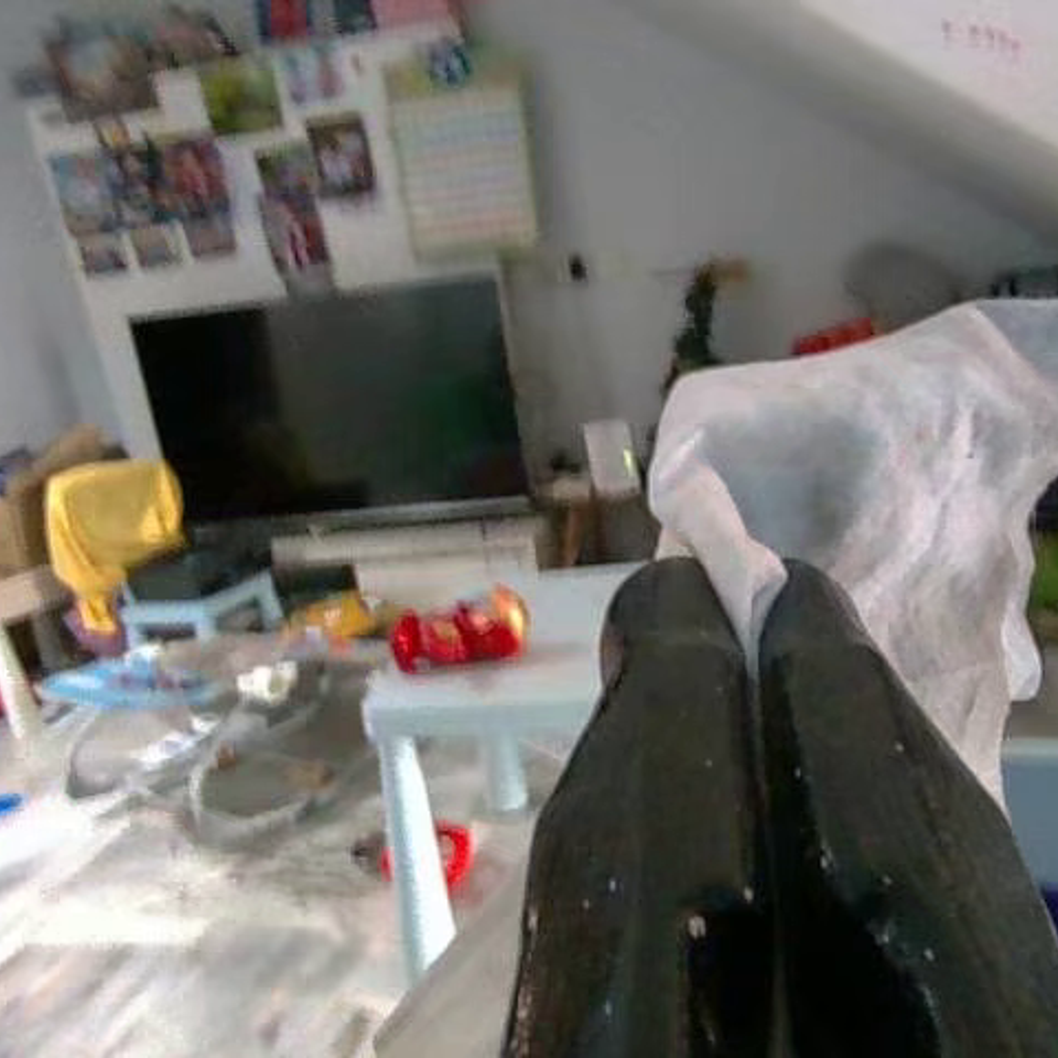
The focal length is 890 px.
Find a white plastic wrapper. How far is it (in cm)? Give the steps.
Pixel: (891, 461)
Edges: (658, 449), (1031, 547)
Size in pixels = √((1031 - 658)² + (547 - 449)²) = 386 px
Actual size ≈ 5.6 cm
Depth = focal length × actual size / size in pixels = 890 × 5.6 / 386 = 12.9 cm
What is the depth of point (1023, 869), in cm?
6.3
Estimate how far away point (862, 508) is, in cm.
12.0
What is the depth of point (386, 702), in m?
1.139
